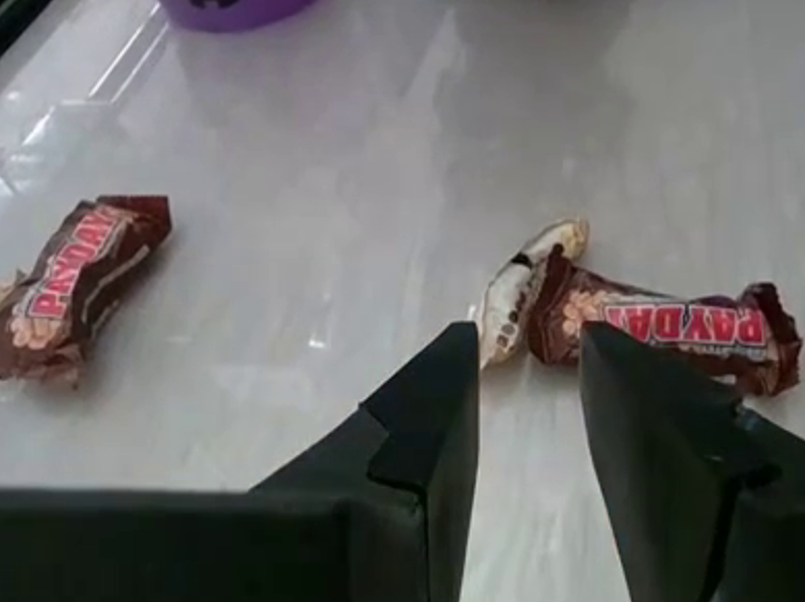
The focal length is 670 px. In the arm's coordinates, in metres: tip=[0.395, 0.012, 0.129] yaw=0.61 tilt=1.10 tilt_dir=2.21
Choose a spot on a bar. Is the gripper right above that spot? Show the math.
Bar: pixel (661, 323)
Going straight down, the gripper lands at: (529, 598)
Offset right in the picture ≈ 0.051 m
Offset up in the picture ≈ 0.082 m
Picture right, in the arm's axes = (cos(yaw), sin(yaw)) = (cos(0.61), sin(0.61)) = (0.820, 0.573)
Picture up, in the arm's axes = (-sin(yaw), cos(yaw)) = (-0.573, 0.820)
Move = offset right × picture right + offset up × picture up = 0.051 × (0.820, 0.573) + 0.082 × (-0.573, 0.820) = (-0.005, 0.096) m
Goal = tip + move = (0.395, 0.012) + (-0.005, 0.096) = (0.390, 0.108) m
Distance to move = √((-0.005)² + 0.096²) = 0.096 m
Lined up (within 0.02 m)? 0.096 ≥ 0.02, so no
